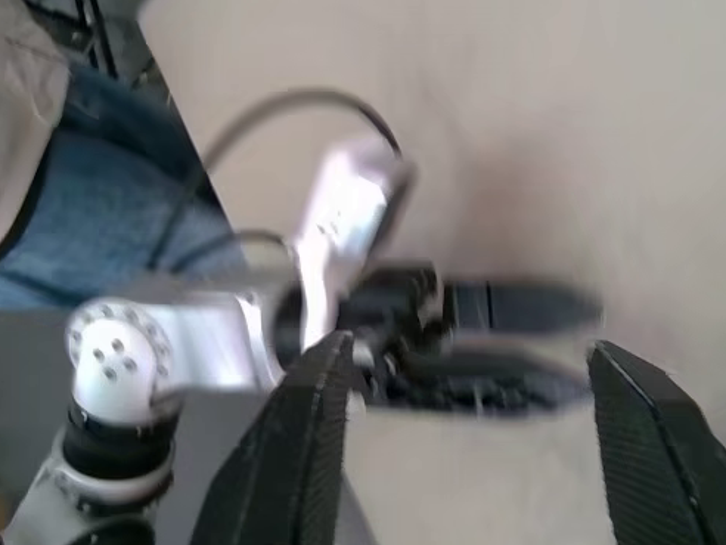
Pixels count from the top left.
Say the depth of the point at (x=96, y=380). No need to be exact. 28 centimetres.
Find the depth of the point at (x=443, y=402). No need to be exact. 20 centimetres.
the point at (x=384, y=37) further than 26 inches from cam No.
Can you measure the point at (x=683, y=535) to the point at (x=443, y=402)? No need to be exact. 13 centimetres.
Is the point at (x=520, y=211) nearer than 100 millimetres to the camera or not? No.
